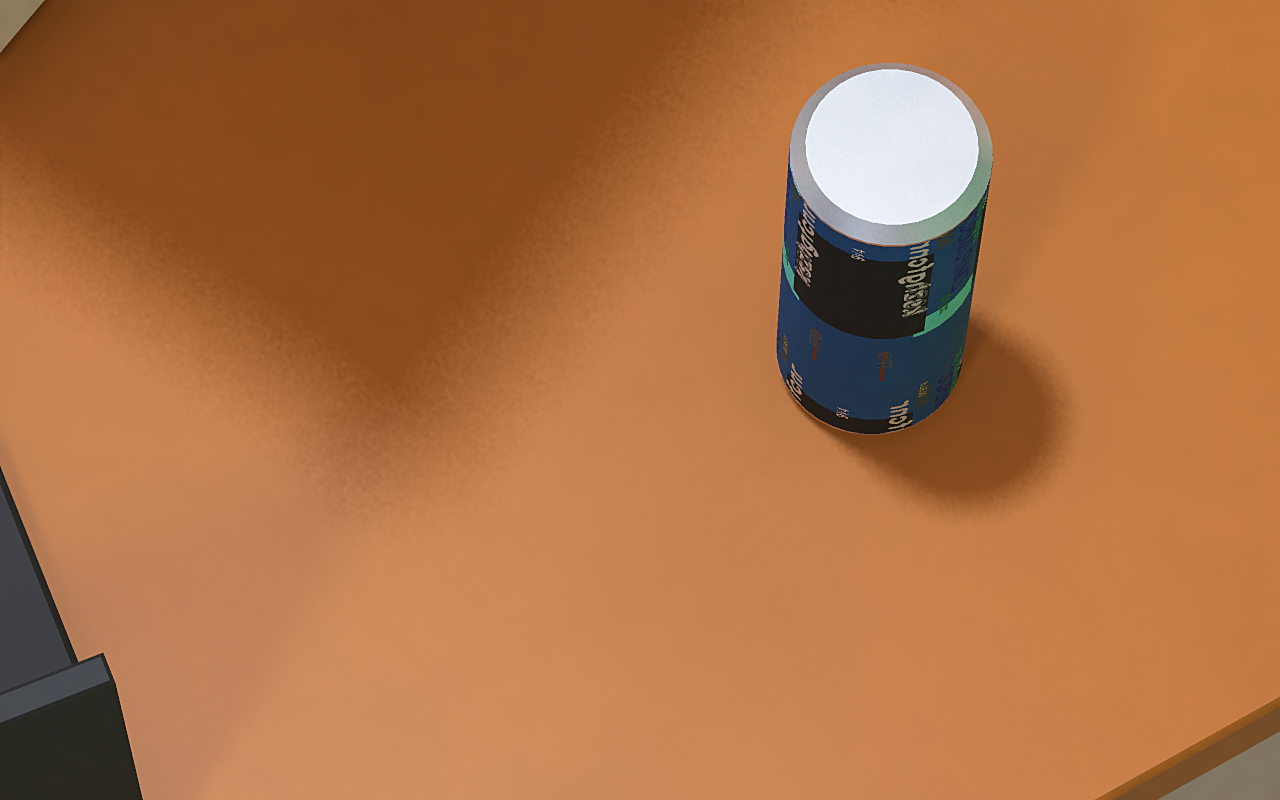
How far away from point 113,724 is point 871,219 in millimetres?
242

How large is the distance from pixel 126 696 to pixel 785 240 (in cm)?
22.3

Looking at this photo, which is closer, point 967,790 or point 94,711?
point 94,711

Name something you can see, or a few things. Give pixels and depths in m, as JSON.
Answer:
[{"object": "can", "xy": [881, 246], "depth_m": 1.261}]

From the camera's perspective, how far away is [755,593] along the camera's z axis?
1.36 meters

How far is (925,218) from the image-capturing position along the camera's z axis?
4.129ft

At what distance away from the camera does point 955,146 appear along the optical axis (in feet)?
4.16

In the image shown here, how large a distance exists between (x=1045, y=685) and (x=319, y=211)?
0.824 ft

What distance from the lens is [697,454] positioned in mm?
1378

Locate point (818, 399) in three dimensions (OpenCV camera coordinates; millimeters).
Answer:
(50, 0, 1364)

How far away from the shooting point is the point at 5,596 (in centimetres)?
134.7

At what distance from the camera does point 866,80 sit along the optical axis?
1274 mm

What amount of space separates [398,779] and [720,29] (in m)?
0.25

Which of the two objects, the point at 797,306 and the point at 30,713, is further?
the point at 797,306

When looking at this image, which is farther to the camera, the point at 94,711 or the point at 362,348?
the point at 362,348

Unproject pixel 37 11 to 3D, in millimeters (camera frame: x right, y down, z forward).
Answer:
(-177, -114, 1433)

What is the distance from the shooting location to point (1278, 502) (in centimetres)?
137.2

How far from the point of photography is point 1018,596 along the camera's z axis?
1.36 meters
